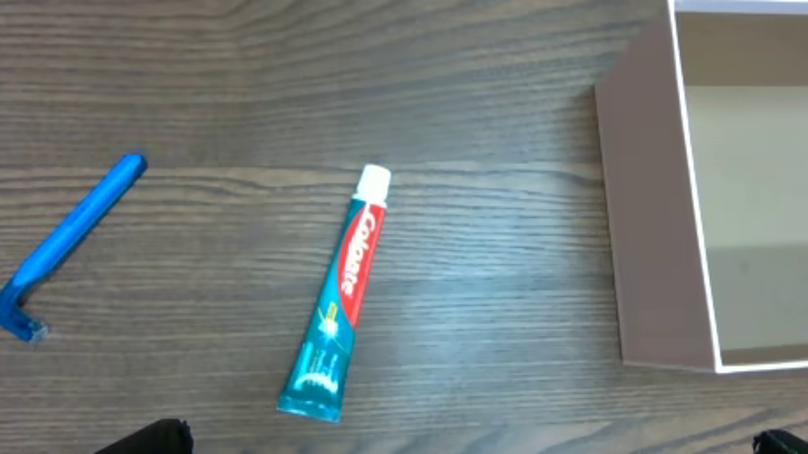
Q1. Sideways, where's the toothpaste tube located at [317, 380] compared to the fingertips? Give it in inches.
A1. left by 3

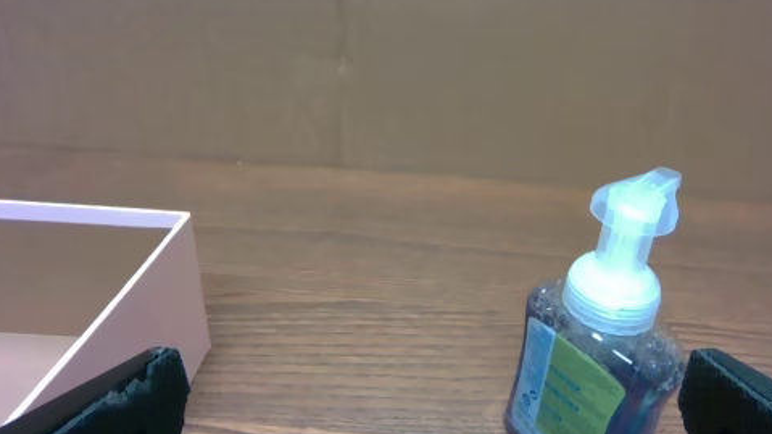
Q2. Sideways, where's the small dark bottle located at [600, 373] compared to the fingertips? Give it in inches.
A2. right by 3

